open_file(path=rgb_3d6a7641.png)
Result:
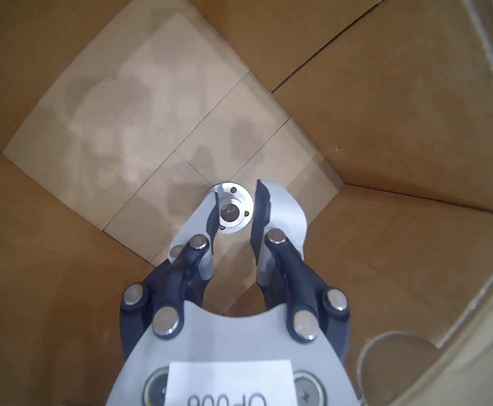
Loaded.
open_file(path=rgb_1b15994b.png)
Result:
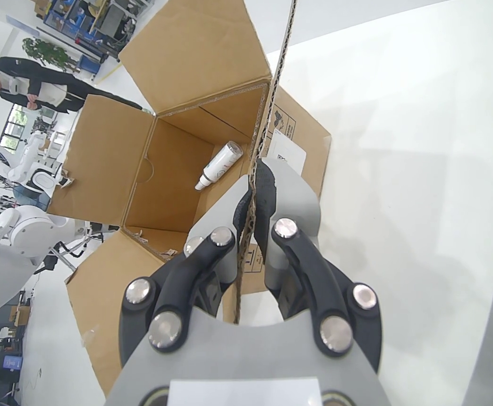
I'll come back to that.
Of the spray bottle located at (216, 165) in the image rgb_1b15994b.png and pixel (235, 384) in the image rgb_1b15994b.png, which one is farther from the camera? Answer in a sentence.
Between pixel (235, 384) in the image rgb_1b15994b.png and the spray bottle located at (216, 165) in the image rgb_1b15994b.png, the more distant from the lens is the spray bottle located at (216, 165) in the image rgb_1b15994b.png.

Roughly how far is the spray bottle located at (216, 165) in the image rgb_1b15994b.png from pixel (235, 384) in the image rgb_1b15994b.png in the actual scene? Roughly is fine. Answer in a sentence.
The spray bottle located at (216, 165) in the image rgb_1b15994b.png and pixel (235, 384) in the image rgb_1b15994b.png are 36 cm apart.

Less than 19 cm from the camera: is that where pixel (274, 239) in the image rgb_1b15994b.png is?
yep

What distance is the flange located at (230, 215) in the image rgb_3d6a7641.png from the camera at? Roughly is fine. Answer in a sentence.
Relative to the camera, the flange located at (230, 215) in the image rgb_3d6a7641.png sits at a depth of 19 cm.

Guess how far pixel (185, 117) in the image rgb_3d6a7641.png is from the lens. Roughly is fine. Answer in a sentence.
The camera depth at pixel (185, 117) in the image rgb_3d6a7641.png is 18 cm.

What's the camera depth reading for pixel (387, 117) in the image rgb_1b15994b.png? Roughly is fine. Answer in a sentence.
In camera coordinates, pixel (387, 117) in the image rgb_1b15994b.png has a depth of 29 cm.

